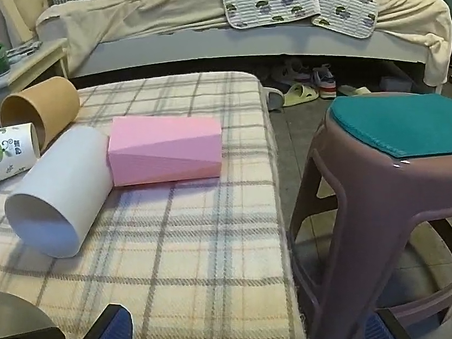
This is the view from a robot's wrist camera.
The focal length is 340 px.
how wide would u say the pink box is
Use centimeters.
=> 5.7cm.
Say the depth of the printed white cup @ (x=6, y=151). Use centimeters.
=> 29.7cm.
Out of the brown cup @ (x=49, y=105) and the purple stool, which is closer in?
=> The brown cup.
